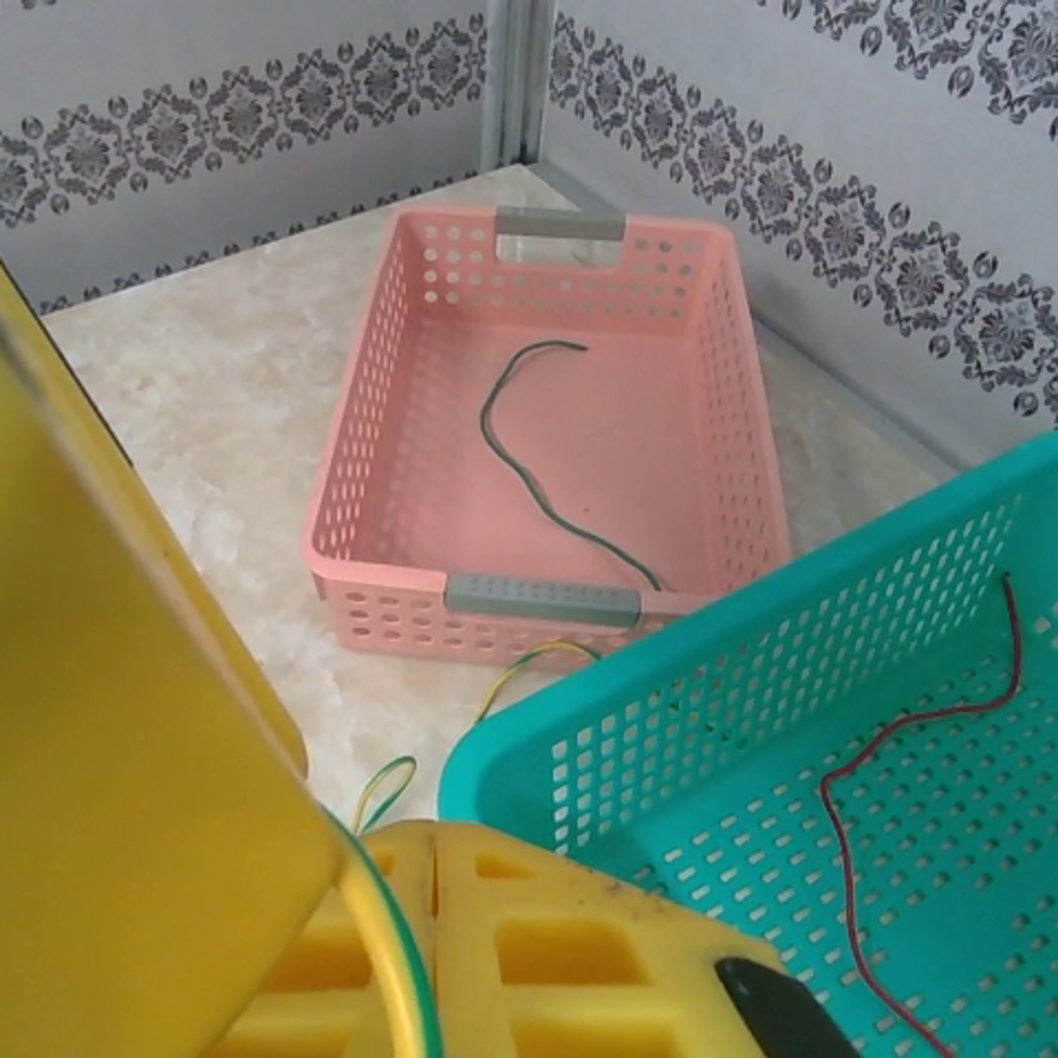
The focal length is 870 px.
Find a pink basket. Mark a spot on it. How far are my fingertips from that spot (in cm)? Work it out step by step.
Where the fingertips would meet: at (440, 866), depth ≈ 9.3 cm
Pink basket: at (391, 613), depth ≈ 39.7 cm
Forward = object depth − fingertip depth = 39.7 − 9.3 = 30.4 cm
Right of the fingertips ≈ -2.0 cm
Down from the fingertips ≈ -0.1 cm
Straight-line distance = √(forward² + right² + down²) = √(30.4² + (-2.0)² + (-0.1)²) = 30.5 cm
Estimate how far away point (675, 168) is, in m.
0.647
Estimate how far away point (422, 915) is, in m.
0.069
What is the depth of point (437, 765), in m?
0.396
